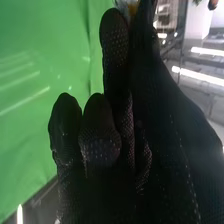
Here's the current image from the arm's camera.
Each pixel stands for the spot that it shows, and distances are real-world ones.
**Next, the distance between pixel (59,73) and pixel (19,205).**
Approx. 0.802 meters

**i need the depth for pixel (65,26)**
Approx. 0.959 meters

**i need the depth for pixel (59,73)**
Approx. 1.017 meters

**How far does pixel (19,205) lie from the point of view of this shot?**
Approx. 1.060 meters

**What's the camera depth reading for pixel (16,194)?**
Approx. 1.041 meters

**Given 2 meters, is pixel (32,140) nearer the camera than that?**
Yes

